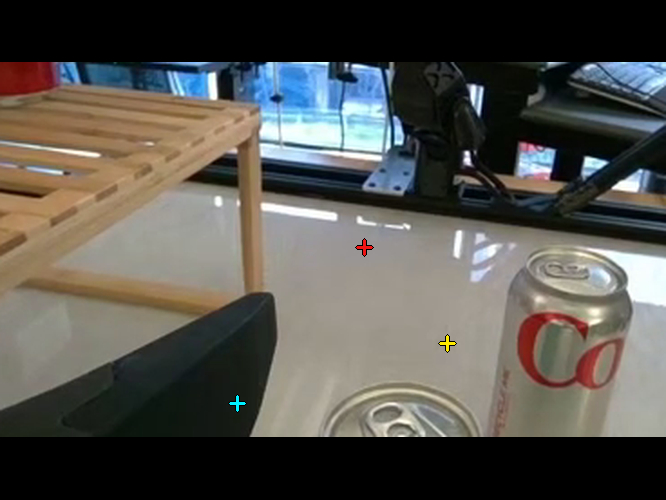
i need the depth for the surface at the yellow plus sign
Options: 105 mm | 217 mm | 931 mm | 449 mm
449 mm
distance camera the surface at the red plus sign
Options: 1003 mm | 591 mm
591 mm
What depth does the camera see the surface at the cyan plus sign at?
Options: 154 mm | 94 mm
94 mm
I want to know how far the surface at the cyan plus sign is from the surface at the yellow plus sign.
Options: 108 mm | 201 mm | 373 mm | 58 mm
373 mm
